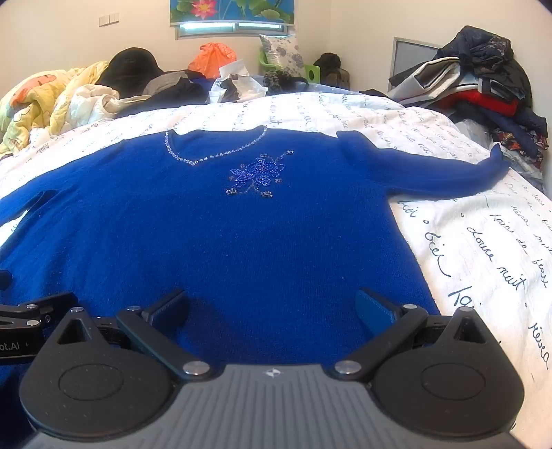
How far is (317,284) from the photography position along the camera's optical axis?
151 mm

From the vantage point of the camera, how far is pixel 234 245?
17.8 centimetres

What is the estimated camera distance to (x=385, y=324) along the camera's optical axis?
0.094 meters

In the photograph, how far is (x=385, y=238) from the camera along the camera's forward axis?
18.0 centimetres

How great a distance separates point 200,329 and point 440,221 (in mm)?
221

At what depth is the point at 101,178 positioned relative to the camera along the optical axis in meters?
0.276

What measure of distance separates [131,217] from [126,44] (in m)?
2.124

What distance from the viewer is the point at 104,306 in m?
0.133

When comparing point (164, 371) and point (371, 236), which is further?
point (371, 236)

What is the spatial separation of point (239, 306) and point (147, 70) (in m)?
1.059

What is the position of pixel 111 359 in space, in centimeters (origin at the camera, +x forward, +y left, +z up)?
(5.1, 4.2, -3.3)

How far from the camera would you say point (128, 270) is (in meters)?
0.157

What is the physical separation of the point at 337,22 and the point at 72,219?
2.975m

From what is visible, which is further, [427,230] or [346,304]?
[427,230]

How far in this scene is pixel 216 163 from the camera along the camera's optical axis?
0.962ft

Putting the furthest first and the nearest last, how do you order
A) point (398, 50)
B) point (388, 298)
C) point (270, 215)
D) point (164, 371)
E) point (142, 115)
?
point (398, 50), point (142, 115), point (270, 215), point (388, 298), point (164, 371)

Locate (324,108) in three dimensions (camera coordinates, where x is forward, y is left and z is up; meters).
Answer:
(0.551, -0.120, 0.292)

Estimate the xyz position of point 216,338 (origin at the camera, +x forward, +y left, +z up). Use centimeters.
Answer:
(12.4, 3.0, -5.5)

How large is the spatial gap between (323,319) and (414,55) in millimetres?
2311

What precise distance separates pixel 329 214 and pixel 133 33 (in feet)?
7.317

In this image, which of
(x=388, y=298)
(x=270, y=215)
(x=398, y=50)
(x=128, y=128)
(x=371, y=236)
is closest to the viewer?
(x=388, y=298)

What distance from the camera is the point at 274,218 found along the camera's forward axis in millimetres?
202

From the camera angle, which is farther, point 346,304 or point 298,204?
point 298,204
